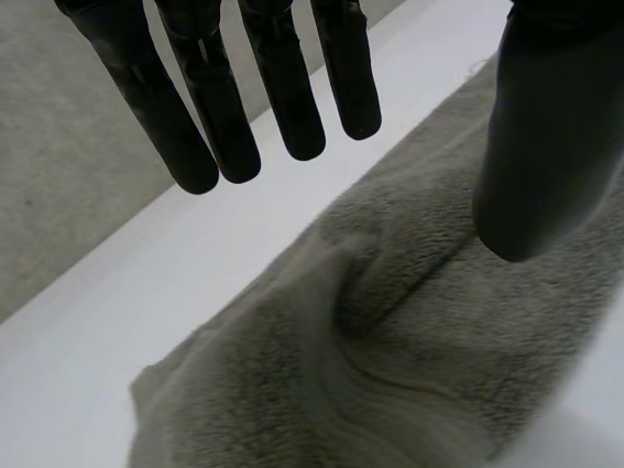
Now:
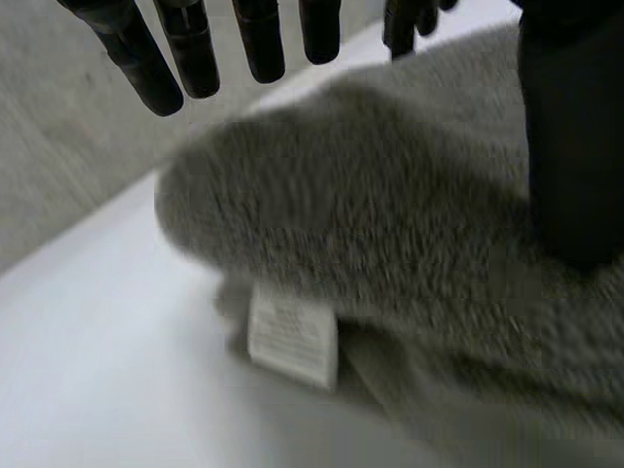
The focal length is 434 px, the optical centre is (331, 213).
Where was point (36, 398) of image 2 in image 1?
[244, 267]
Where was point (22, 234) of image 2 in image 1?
[141, 186]
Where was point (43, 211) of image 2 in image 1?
[155, 167]
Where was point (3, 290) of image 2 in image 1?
[142, 227]
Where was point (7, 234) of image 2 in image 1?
[130, 186]
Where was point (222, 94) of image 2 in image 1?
hidden
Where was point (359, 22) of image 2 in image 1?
out of view
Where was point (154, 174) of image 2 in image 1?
hidden
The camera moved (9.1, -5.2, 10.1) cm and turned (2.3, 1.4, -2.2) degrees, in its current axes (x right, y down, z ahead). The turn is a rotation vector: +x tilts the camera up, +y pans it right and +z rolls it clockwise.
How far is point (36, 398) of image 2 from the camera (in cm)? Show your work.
Same point in image 1: (244, 267)
Lens distortion: small
Corrected for the turn = (244, 267) rotated by (-2.3, -1.4, 2.2) degrees = (230, 281)
Parallax in x = 230 − 36 = 194 px
Pixels from centre = 230 − 331 = -101 px
Depth = (focal length × move right − pixels from centre × move ahead) / parallax = (434 × 9.1 − (-101) × 10.1) / 194 = (3949.4 − (-1020.1)) / 194 = 4969.5 / 194 = 25.6 cm
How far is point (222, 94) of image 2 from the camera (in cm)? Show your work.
Same point in image 1: hidden, so can't triangulate
Depth ≈ 70.1 cm
